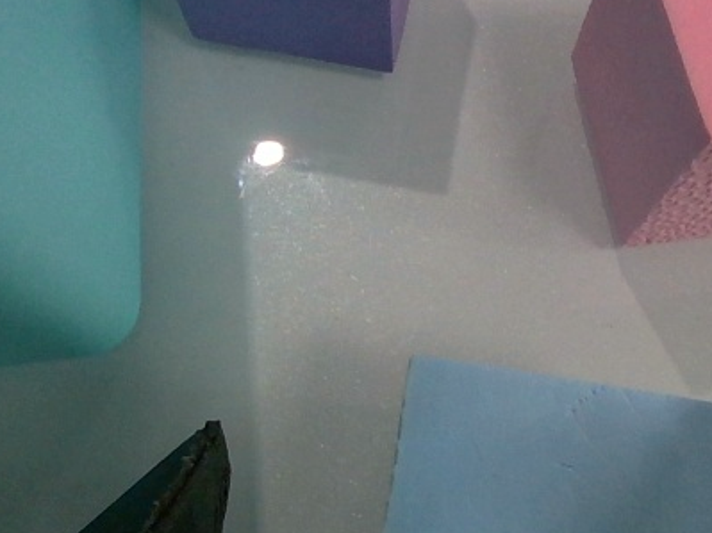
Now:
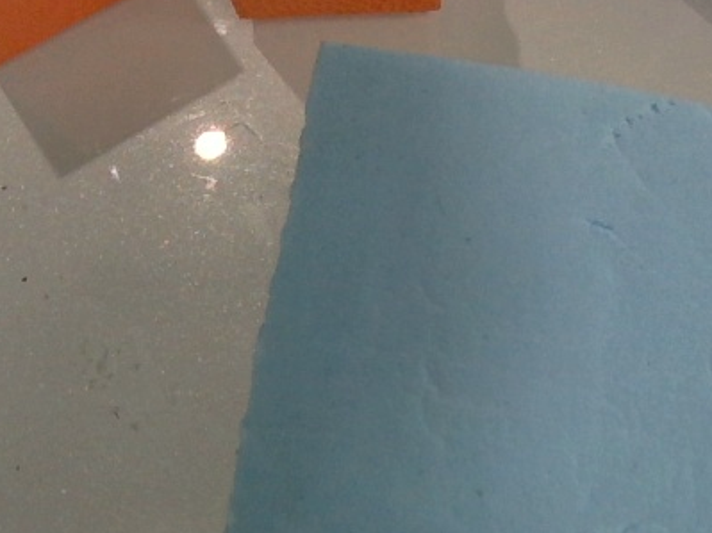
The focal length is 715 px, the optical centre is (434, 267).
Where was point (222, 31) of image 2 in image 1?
out of view
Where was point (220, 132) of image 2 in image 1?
out of view
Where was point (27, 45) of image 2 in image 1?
out of view
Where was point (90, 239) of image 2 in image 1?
out of view
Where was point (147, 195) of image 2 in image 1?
out of view
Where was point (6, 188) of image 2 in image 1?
out of view
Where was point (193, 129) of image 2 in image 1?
out of view
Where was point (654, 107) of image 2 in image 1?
moved
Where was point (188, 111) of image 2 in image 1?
out of view
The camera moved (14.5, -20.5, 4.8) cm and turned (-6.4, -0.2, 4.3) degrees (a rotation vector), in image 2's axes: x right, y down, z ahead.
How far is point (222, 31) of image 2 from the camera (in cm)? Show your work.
Match in image 1: out of view, so can't triangulate
Depth by eye ≈ 21.0 cm
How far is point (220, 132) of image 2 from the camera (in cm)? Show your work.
Match in image 1: out of view, so can't triangulate
Depth by eye ≈ 20.3 cm
